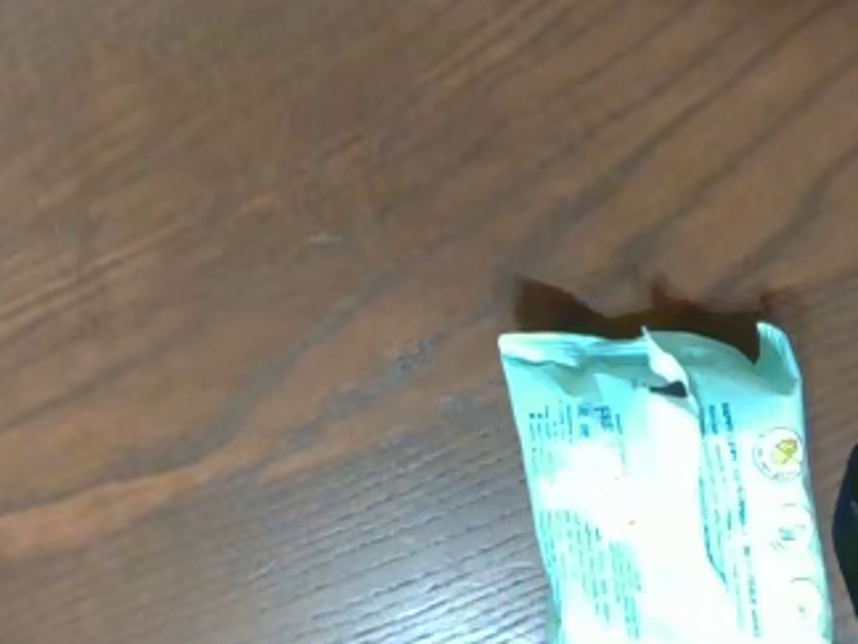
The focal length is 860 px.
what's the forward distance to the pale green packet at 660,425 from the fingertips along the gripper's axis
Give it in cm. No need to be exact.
Approx. 11 cm
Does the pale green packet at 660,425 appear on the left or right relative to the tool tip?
Right
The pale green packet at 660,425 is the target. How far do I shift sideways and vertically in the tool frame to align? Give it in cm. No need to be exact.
7 cm right, then 7 cm down
